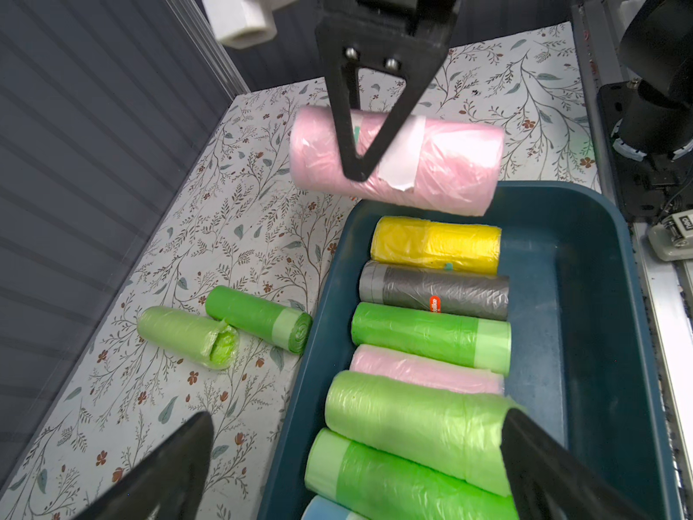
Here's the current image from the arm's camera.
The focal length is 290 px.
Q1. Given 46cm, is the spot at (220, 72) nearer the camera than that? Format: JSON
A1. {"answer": false}

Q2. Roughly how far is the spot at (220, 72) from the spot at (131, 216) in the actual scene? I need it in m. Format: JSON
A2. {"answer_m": 0.395}

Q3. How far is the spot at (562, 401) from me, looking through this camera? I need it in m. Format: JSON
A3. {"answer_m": 0.243}

